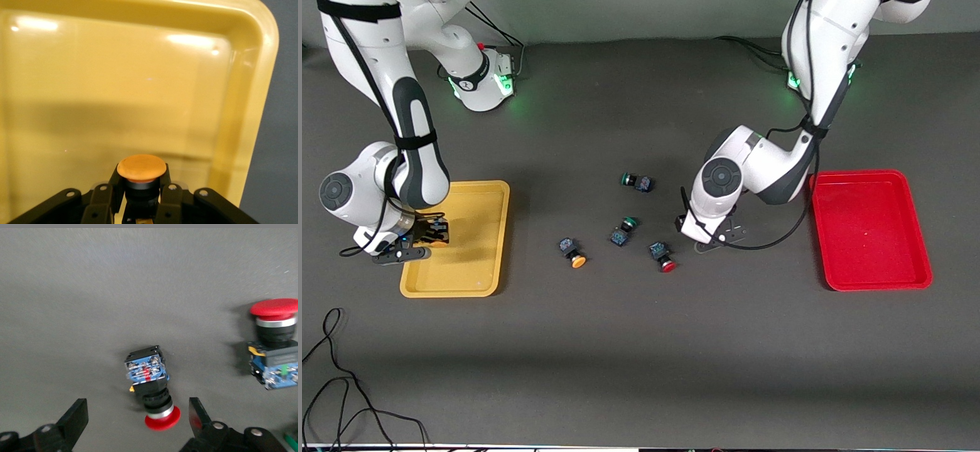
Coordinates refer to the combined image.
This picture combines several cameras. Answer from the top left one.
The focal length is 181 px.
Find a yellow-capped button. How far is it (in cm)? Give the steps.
Pixel: (140, 168)
Edge pixels: (117, 168), (166, 168)
Span in pixels = 166 − 117 = 49 px
Physical span ≈ 3.8 cm
Distance from the camera = focal length × physical span ÷ span in pixels = 181 × 3.8 ÷ 49 = 14.0 cm
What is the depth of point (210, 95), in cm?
17.9
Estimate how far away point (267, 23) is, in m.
0.14
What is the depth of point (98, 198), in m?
0.11
